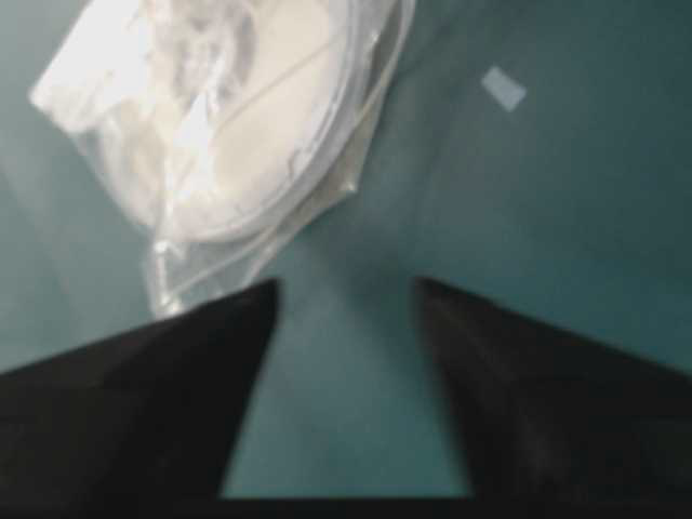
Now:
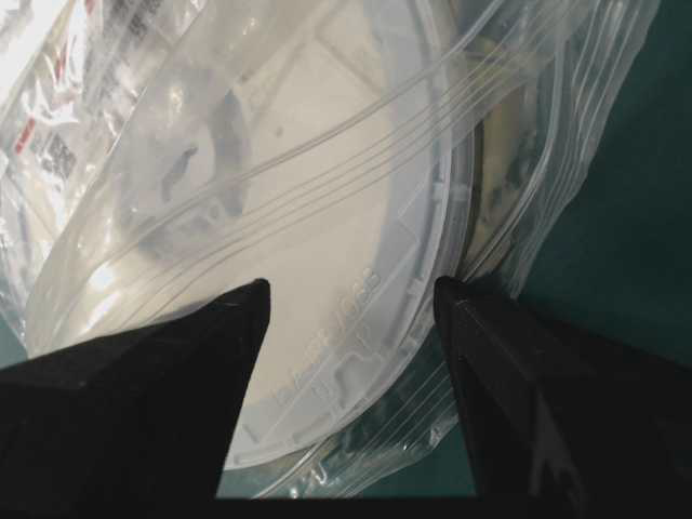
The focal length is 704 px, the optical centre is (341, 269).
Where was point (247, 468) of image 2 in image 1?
[233, 244]
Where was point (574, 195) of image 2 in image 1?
[417, 57]
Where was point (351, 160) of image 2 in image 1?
[309, 48]
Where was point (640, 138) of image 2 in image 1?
[449, 24]
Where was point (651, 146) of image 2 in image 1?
[453, 27]
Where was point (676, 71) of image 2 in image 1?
out of view
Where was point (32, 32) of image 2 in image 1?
out of view
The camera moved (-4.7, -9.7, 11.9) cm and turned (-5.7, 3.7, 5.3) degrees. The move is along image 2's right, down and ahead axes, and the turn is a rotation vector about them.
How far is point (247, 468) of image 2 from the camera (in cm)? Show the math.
Same point in image 1: (233, 244)
Lens distortion: small
With the camera's turn undone = (233, 244) rotated by (5.7, -3.7, -5.3) degrees = (180, 185)
Shift in y = 185 − 468 = -283 px
Pixels from centre = 185 − 269 = -84 px
Depth = (focal length × move down − pixels from centre × move ahead) / shift = (704 × (-9.7) − (-84) × 11.9) / (-283) = (-6828.8 − (-999.6)) / (-283) = -5829.2 / (-283) = 20.6 cm
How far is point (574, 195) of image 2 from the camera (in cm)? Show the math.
Same point in image 1: (417, 57)
Lens distortion: small
With the camera's turn undone = (417, 57) rotated by (5.7, -3.7, -5.3) degrees = (349, -25)
Shift in x = 349 − 574 = -225 px
Pixels from centre = 349 − 341 = 8 px
Depth = (focal length × move right − pixels from centre × move ahead) / shift = (704 × (-4.7) − 8 × 11.9) / (-225) = (-3308.8 − 95.2) / (-225) = -3404 / (-225) = 15.1 cm
